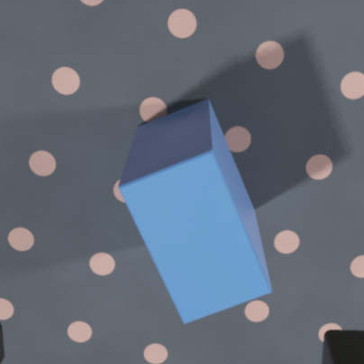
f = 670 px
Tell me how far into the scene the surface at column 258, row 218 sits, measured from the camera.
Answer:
approximately 37.1 centimeters
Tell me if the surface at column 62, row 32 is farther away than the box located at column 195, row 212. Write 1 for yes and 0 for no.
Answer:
1
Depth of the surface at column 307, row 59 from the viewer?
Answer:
approximately 34.1 centimeters
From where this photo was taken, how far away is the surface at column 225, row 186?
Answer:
approximately 26.5 centimeters
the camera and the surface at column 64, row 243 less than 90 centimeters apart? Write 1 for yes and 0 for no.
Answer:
1
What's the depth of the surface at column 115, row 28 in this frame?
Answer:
approximately 33.8 centimeters
